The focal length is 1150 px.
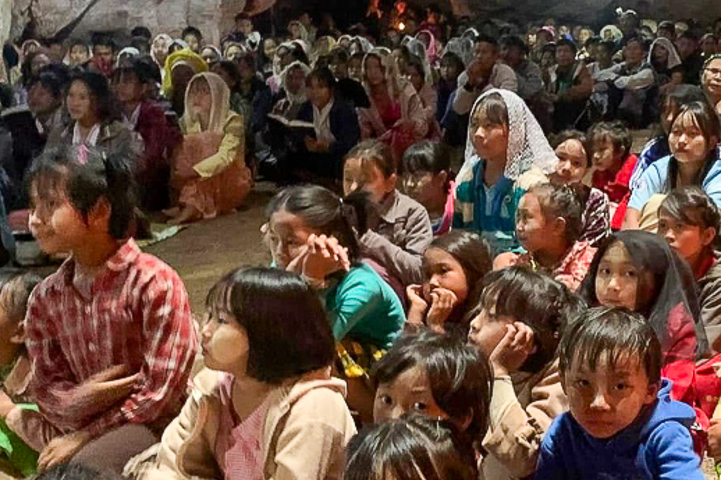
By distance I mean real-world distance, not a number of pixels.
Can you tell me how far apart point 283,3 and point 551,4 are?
4045 mm

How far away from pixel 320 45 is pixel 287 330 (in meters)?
10.7

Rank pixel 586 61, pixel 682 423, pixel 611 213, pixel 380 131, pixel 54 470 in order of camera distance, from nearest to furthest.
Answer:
pixel 54 470, pixel 682 423, pixel 611 213, pixel 380 131, pixel 586 61

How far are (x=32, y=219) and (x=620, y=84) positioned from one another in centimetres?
795

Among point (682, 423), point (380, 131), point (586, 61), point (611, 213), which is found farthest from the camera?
point (586, 61)

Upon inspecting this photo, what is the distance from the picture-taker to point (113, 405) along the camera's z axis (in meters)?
3.19

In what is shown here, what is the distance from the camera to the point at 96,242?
10.4ft

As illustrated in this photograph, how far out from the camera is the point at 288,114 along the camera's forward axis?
878 cm

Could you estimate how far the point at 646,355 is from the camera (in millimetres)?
2314

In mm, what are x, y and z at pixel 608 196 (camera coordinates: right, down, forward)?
(1155, -203, 5275)

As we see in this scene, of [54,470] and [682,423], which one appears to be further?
[682,423]

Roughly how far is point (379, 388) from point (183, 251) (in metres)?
4.57

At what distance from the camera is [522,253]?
14.5 ft

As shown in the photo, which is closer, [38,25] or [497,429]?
[497,429]

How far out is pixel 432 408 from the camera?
7.92 feet

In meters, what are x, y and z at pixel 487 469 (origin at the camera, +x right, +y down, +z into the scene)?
(0.30, 0.55, 2.73)

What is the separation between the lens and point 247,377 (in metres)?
2.77

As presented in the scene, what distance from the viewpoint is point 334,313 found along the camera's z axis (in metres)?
3.45

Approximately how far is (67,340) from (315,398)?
2.91ft

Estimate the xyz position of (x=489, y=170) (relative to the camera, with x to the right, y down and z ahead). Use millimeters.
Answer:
(558, -301, 4967)

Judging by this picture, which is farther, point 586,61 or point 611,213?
point 586,61

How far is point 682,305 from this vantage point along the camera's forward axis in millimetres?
3014

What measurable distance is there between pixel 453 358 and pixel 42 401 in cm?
135
